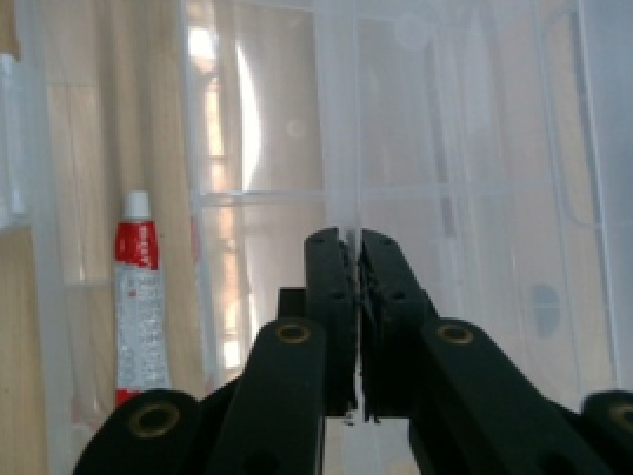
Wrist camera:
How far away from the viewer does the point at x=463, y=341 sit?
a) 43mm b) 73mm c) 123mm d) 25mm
b)
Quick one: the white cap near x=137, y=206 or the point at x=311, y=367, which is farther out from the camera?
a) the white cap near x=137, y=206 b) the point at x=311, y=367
a)
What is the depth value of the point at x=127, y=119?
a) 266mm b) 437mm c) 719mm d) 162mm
a)
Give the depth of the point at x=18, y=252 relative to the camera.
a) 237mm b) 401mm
a)
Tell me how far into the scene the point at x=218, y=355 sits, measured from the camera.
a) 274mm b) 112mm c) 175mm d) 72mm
a)
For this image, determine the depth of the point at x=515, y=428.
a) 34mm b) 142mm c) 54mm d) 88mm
c)
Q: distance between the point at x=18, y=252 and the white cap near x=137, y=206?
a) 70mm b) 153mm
a)
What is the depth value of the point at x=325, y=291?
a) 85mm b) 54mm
a)
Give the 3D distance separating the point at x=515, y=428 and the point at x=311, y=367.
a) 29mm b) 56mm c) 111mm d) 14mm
a)
